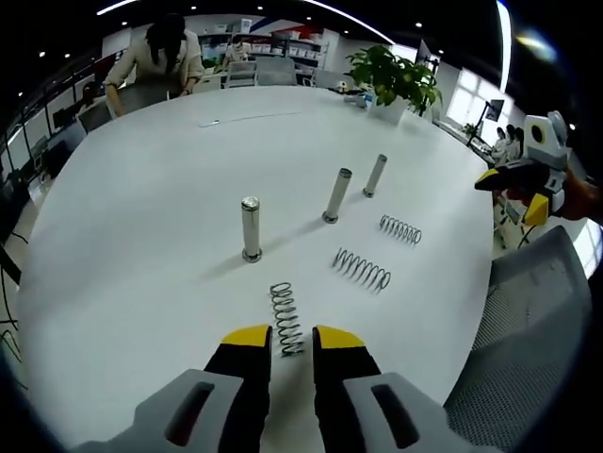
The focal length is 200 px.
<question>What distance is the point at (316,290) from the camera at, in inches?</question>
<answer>6.0 inches</answer>
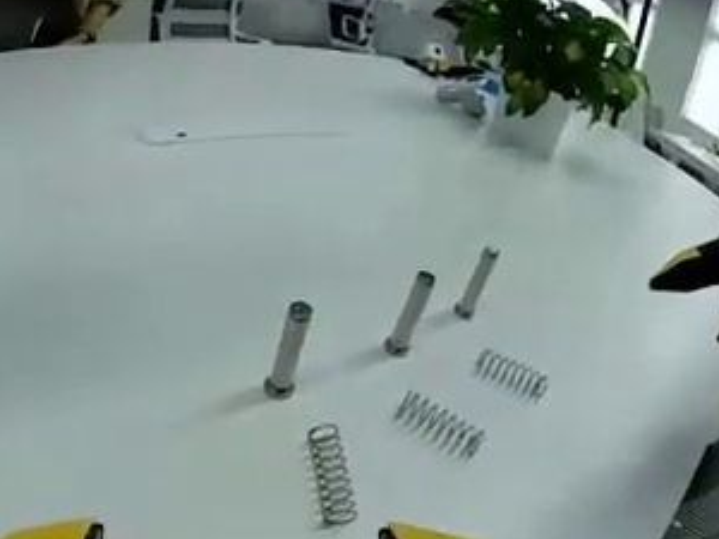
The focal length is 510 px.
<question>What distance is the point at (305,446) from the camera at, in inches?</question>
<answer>9.6 inches</answer>
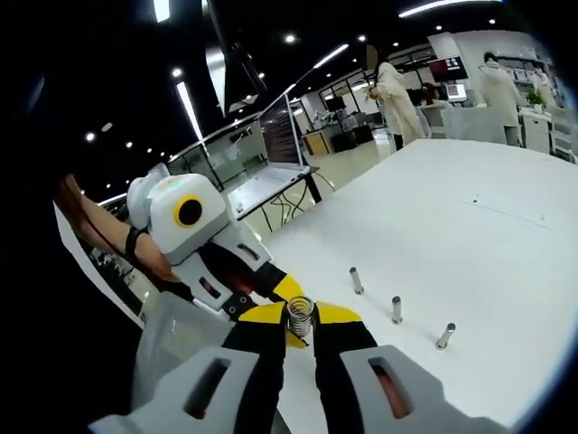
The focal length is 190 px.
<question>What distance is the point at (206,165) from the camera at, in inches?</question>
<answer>198.8 inches</answer>
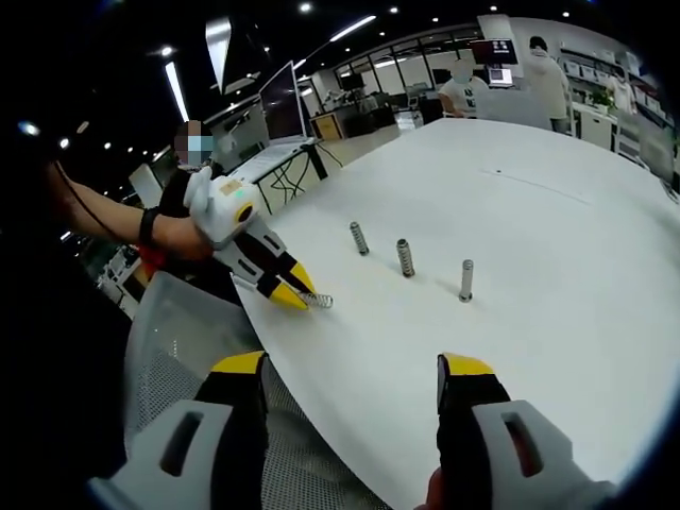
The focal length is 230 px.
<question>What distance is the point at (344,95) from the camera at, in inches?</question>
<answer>168.8 inches</answer>
